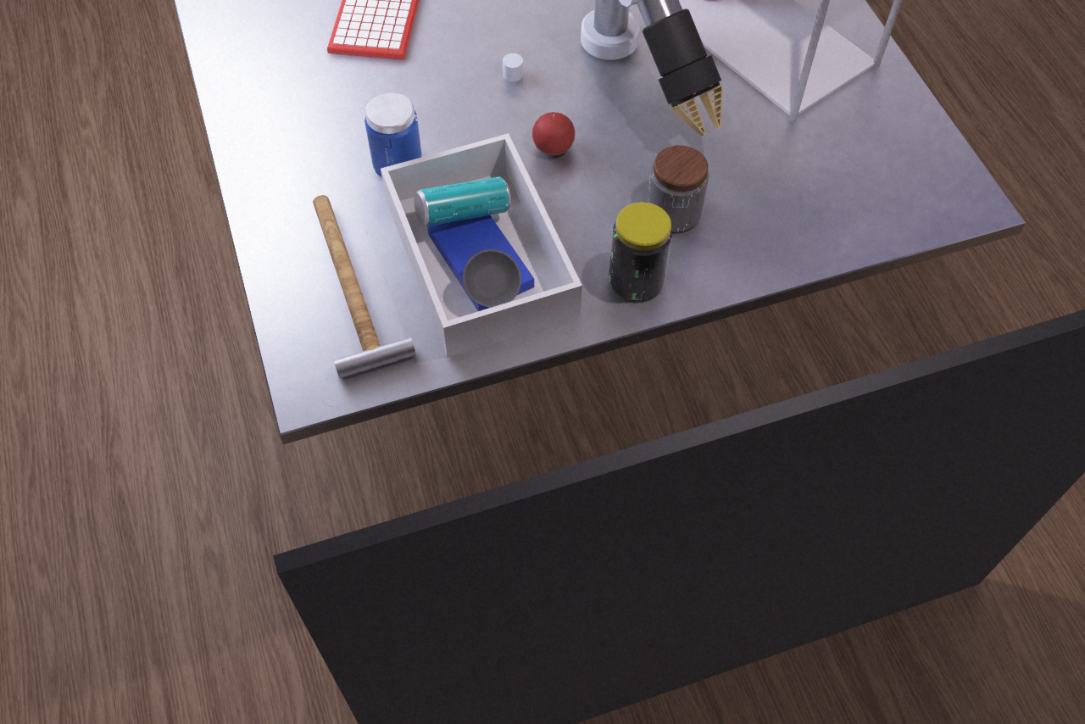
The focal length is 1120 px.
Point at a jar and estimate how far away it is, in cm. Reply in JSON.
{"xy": [640, 251], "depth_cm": 151.3}
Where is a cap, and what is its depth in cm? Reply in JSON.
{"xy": [513, 67], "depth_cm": 181.5}
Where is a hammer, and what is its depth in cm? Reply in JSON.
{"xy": [356, 303], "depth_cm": 157.5}
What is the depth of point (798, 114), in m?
1.788
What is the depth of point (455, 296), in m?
1.610
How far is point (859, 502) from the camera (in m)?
1.493
